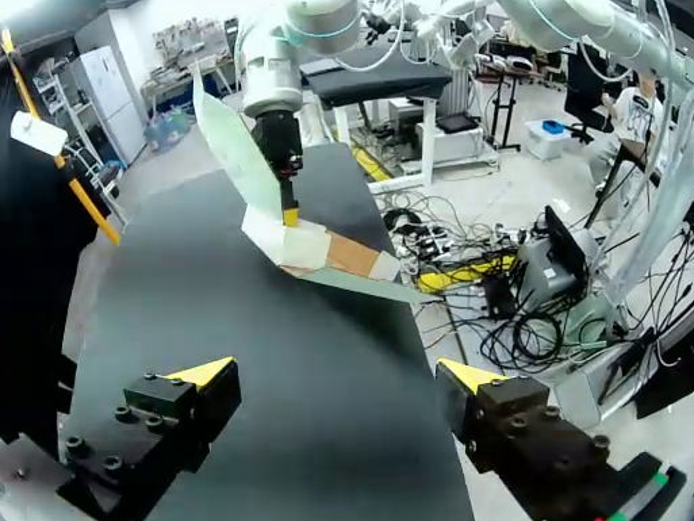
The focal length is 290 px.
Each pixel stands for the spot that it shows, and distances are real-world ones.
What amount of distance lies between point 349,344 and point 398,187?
1.538 metres

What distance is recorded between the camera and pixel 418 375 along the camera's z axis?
0.340 m

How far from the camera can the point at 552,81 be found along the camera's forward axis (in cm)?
349.7

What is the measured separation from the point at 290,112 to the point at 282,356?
36.2 centimetres

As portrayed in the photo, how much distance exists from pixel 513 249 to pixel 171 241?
1.473m

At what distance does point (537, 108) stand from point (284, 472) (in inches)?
163.18

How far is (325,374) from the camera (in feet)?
1.167

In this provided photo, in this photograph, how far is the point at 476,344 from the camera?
99.4cm

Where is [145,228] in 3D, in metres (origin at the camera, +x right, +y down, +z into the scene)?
(-0.546, -0.089, 0.633)

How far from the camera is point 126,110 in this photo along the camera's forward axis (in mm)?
2826

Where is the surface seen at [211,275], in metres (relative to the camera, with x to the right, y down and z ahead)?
(-0.252, 0.028, 0.492)

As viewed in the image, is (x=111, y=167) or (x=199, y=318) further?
(x=111, y=167)

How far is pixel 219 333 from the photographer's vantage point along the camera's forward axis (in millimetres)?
411

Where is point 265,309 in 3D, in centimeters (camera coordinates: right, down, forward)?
(-12.7, 7.6, 43.2)

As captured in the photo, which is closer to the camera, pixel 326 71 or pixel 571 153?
pixel 326 71

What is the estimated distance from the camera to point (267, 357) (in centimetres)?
37.8

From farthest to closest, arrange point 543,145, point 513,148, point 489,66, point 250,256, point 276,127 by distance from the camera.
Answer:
point 513,148, point 543,145, point 489,66, point 250,256, point 276,127

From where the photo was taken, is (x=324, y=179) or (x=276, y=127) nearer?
(x=276, y=127)

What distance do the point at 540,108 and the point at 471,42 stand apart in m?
2.373

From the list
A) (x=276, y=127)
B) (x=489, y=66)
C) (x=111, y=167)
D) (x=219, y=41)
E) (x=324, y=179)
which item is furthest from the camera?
(x=219, y=41)

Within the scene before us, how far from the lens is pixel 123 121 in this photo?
9.132 feet

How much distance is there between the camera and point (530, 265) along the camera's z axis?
965mm

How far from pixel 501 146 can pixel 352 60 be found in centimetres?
136.5
